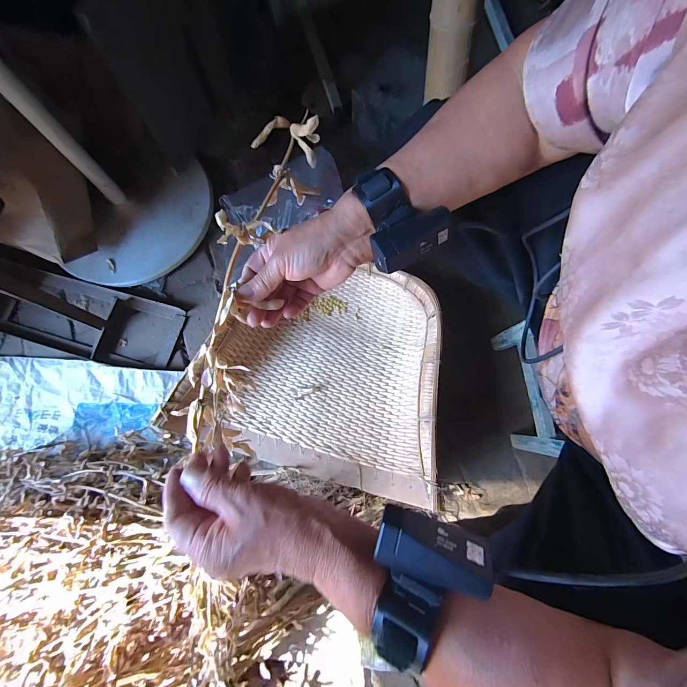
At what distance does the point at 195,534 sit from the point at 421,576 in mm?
153

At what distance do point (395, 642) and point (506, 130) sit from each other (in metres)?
0.372

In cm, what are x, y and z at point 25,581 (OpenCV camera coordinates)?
(-50.7, 37.9, 51.3)

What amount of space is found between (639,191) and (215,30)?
3.483 feet

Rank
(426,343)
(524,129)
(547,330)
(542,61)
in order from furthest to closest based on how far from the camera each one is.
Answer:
1. (426,343)
2. (547,330)
3. (524,129)
4. (542,61)

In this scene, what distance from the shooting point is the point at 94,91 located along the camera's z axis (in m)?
0.673

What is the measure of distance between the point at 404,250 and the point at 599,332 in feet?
0.476

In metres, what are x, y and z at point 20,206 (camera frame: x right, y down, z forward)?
(-0.639, -0.272, 0.637)

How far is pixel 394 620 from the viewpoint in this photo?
194 millimetres

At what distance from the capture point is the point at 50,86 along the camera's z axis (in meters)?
0.623

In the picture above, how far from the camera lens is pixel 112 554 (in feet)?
1.714

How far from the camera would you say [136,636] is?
1.568 feet

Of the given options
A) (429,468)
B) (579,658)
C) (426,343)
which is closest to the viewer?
(579,658)

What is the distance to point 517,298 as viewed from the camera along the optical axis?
396mm

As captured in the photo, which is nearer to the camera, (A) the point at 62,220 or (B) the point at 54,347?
(A) the point at 62,220

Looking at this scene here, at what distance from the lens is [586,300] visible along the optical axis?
221mm

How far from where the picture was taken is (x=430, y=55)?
1.682ft

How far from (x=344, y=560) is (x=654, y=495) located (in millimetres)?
193

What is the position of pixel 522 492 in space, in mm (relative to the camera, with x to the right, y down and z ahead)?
(367, 306, 660)

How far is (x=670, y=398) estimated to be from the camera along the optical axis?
18.2 cm

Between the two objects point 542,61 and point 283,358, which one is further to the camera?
point 283,358

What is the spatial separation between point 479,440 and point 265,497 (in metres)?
0.584

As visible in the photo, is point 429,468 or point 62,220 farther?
point 62,220
